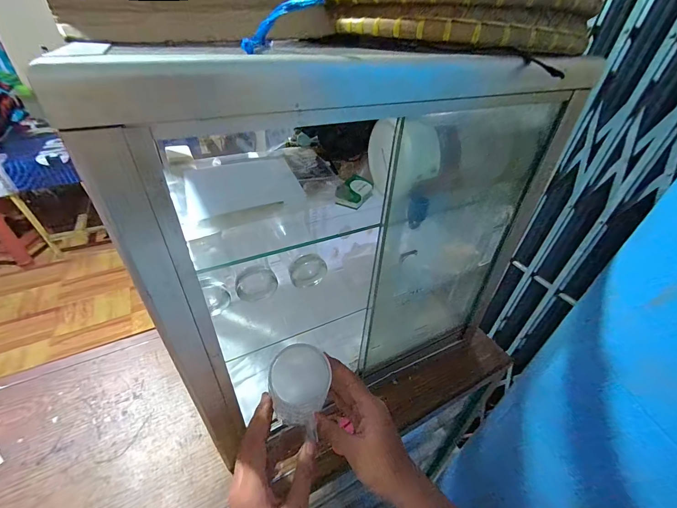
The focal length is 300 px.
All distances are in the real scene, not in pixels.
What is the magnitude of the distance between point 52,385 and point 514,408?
0.732 metres

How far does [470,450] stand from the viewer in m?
0.471

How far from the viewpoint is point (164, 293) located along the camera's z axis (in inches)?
9.03

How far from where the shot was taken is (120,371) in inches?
21.47

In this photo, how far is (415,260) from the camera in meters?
0.549

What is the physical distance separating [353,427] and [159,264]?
0.293 m

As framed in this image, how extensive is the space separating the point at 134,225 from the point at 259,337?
422mm

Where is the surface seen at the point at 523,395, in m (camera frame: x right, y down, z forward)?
(0.216, 0.165, 0.350)

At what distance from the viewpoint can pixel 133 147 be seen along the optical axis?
0.170 meters

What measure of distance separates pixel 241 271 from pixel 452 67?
13.40 inches

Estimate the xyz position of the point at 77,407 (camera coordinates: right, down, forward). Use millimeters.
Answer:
(-432, 254, 495)

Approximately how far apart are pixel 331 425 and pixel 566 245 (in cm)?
79.2

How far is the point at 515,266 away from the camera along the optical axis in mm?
953

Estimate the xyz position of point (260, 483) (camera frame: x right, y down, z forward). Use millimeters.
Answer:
(-80, 235, 307)

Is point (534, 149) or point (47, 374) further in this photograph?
point (47, 374)

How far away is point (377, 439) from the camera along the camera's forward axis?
35.9 cm

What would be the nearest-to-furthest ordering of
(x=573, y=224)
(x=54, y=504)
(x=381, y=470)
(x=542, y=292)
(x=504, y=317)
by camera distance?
(x=381, y=470) < (x=54, y=504) < (x=573, y=224) < (x=542, y=292) < (x=504, y=317)

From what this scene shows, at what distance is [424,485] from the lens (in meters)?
0.353

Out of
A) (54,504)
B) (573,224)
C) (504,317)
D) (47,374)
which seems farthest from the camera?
(504,317)

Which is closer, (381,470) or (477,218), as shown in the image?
(381,470)

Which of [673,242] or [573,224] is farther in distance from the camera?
[573,224]

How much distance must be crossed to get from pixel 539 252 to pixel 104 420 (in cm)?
107.9

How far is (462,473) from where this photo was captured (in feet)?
1.572
